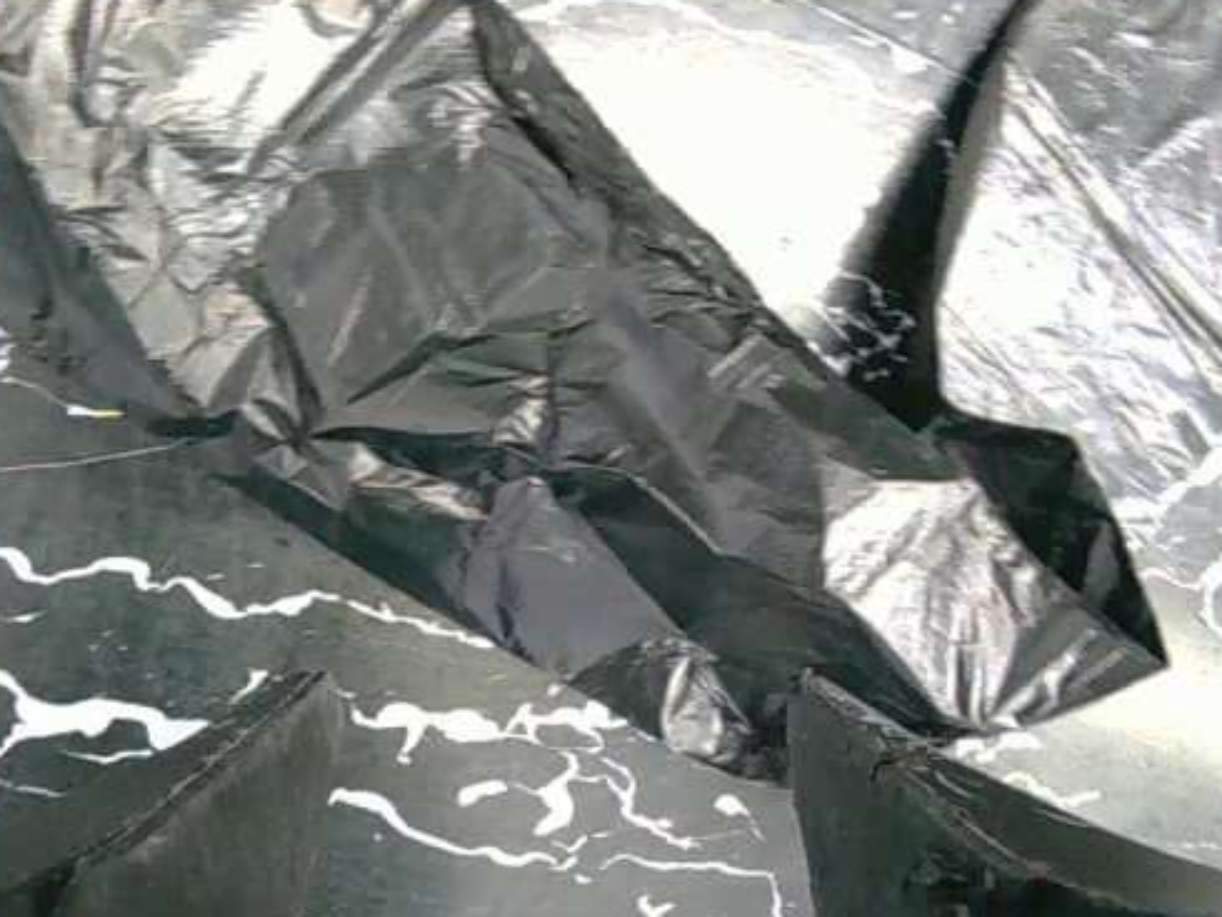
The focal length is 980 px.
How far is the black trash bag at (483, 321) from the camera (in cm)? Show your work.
Actual size: about 10.3 cm
Edge pixels: (345, 548), (602, 128)
Size in the image = sqrt((602 - 345)^2 + (548 - 128)^2) = 492 px
Distance from the camera = focal length * actual size / size in the image = 980 * 10.3 / 492 = 20.5 cm
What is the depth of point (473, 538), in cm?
22.1
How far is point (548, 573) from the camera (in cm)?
22.7
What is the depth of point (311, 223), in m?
0.192
